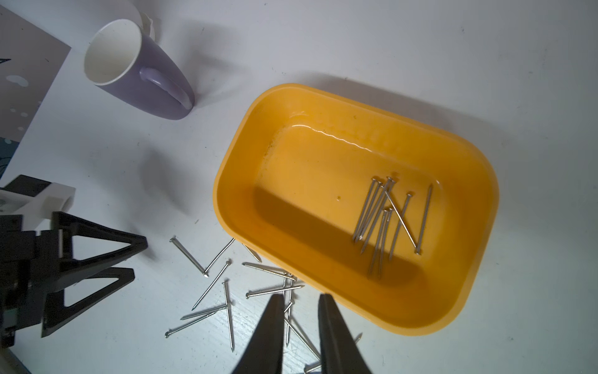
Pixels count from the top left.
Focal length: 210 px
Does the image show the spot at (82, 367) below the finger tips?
yes
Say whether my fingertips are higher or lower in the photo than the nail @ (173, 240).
lower
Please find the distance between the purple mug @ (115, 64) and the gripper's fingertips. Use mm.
344 mm
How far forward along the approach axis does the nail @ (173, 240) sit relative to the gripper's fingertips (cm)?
16.3 cm
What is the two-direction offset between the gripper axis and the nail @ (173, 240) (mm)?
176 mm left, then 106 mm down
